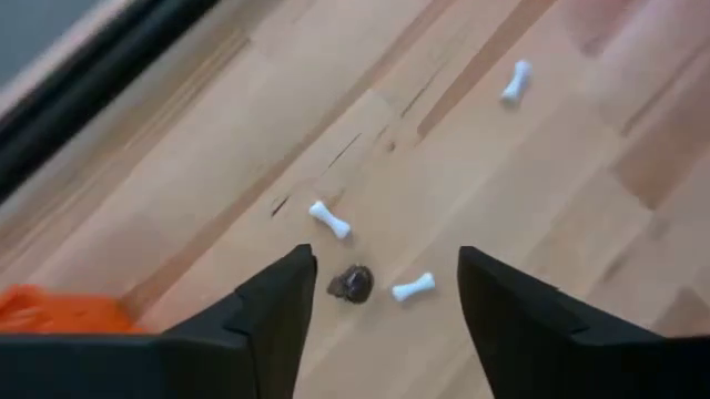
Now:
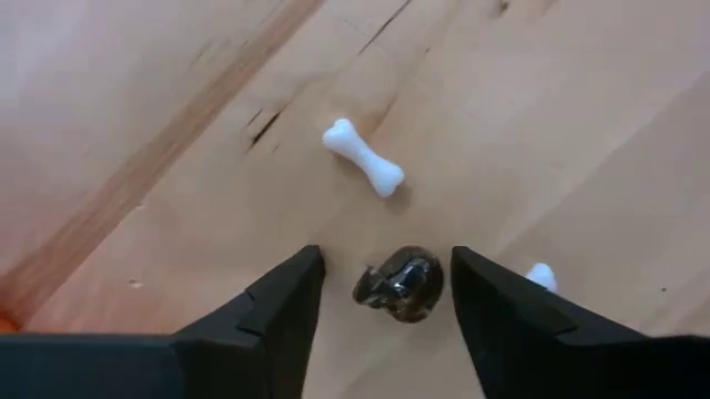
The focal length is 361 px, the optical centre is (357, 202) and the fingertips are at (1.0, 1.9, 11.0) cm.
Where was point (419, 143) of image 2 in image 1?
[358, 212]
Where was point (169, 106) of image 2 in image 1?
[231, 196]
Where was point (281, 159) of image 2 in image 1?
[287, 221]
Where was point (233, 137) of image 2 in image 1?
[263, 211]
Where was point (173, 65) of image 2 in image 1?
[235, 176]
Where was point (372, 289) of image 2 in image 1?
[337, 286]
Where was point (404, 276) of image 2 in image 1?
[352, 279]
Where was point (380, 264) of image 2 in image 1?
[341, 273]
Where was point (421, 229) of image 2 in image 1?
[361, 256]
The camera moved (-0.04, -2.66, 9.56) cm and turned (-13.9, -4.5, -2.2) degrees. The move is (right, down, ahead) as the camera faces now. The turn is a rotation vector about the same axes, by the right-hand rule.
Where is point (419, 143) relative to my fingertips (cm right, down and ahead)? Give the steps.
Same point in image 1: (358, 212)
Lens distortion: small
Corrected for the turn = (358, 212) rotated by (13.9, 4.5, 2.2) degrees = (388, 124)
Disparity in x = 388 - 419 = -31 px
Pixels from centre = 388 - 357 = 31 px
Depth = (focal length * move right - pixels from centre * move ahead) / disparity = (361 * (-0.04) - 31 * 9.56) / (-31) = (-14.44 - 296.36) / (-31) = -310.8 / (-31) = 10.0 cm
Right of the camera = (x - centre x) * depth / focal length = (419 - 357) * 10.0 / 361 = 1.7 cm
Down from the camera = (y - centre y) * depth / focal length = (143 - 202) * 10.0 / 361 = -1.6 cm
Offset = (right, down, depth) - fingertips = (1.7, -1.6, 10.0) - (1.0, 1.9, 11.0) = (0.7, -3.5, -1.0) cm
Between the fingers? no
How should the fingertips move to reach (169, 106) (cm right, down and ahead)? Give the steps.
Same point in image 1: (231, 196)
Lens distortion: small
Corrected for the turn = (231, 196) rotated by (13.9, 4.5, 2.2) degrees = (260, 103)
Disparity in x = 260 - 169 = 91 px
Pixels from centre = 260 - 357 = -97 px
Depth = (focal length * move right - pixels from centre * move ahead) / disparity = (361 * (-0.04) - (-97) * 9.56) / 91 = (-14.44 - (-927.32)) / 91 = 912.88 / 91 = 10.0 cm
Right of the camera = (x - centre x) * depth / focal length = (169 - 357) * 10.0 / 361 = -5.2 cm
Down from the camera = (y - centre y) * depth / focal length = (106 - 202) * 10.0 / 361 = -2.7 cm
Offset = (right, down, depth) - fingertips = (-5.2, -2.7, 10.0) - (1.0, 1.9, 11.0) = (-6.2, -4.6, -1.0) cm
Between the fingers? no
